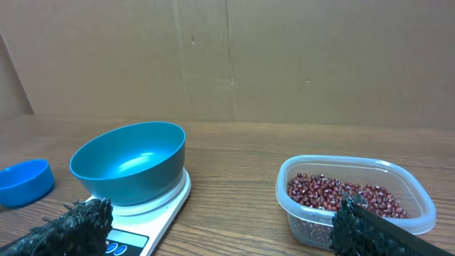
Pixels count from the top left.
Input: How far to go forward till I'm level with the blue bowl at (126,166)? Round it. Write numbers in words.
Output: Twenty-seven centimetres.
Input: How far away does the white scale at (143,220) sit from the point where this was shot? Round it. Write numbers in words.
Output: Thirty-two centimetres.
Input: The gripper must shift which way to line up with the blue bowl at (126,166), left or right?
Output: Left.
Input: Lining up with the white scale — what's the left/right and up/down move for the gripper? Round it. Write numbers in words.
Output: Eleven centimetres to the left, eighteen centimetres down.
